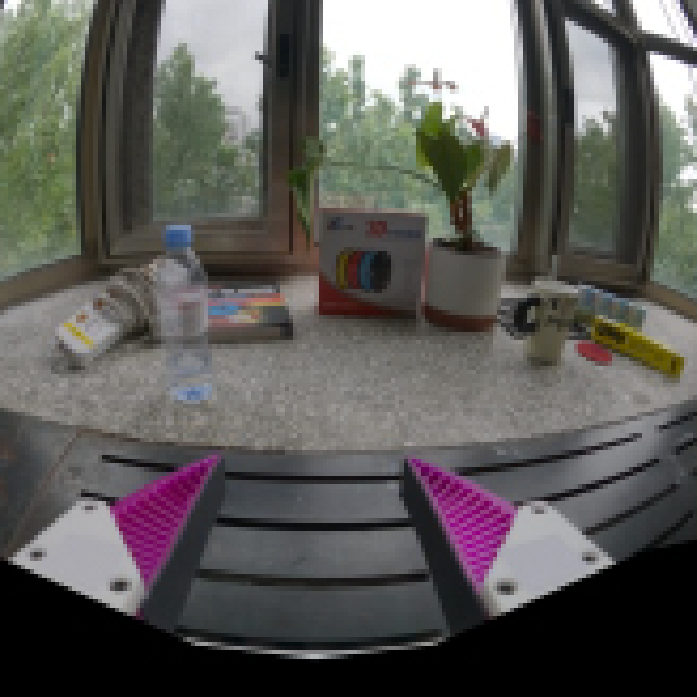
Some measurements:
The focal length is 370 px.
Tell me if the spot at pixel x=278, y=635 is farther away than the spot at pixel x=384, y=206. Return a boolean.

false

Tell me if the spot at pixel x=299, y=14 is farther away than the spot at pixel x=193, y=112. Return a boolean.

false

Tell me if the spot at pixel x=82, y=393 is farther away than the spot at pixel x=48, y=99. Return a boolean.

false

